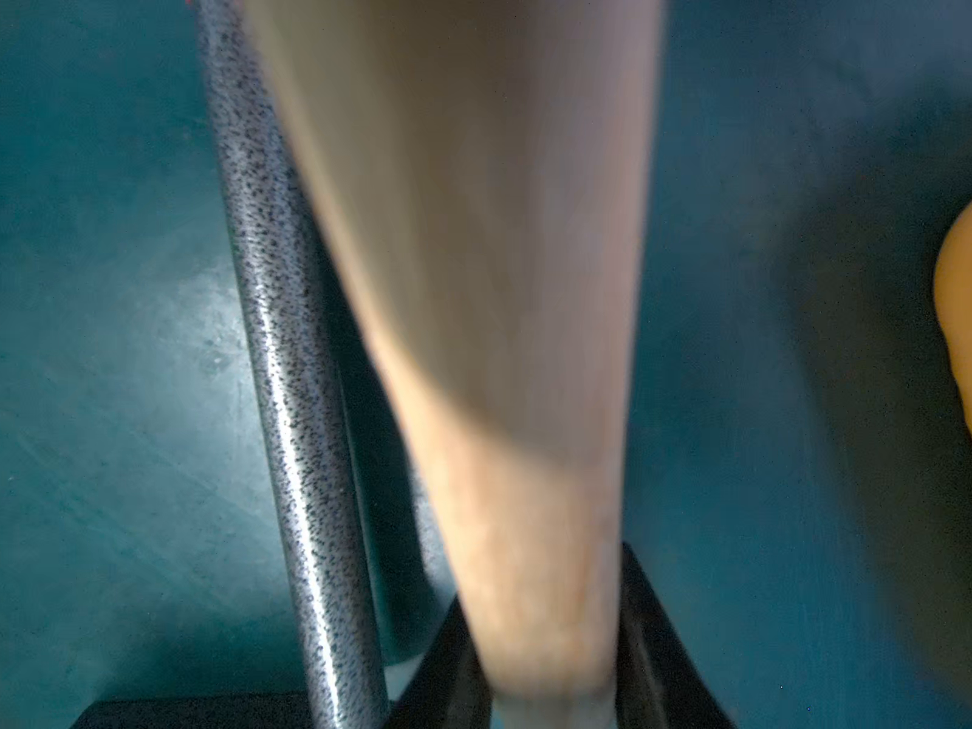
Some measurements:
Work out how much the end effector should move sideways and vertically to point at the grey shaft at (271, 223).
Left 78 mm and up 67 mm
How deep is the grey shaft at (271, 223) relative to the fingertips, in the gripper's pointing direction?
57 mm
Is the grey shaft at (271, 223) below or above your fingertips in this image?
Above
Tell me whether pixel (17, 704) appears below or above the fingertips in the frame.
Below
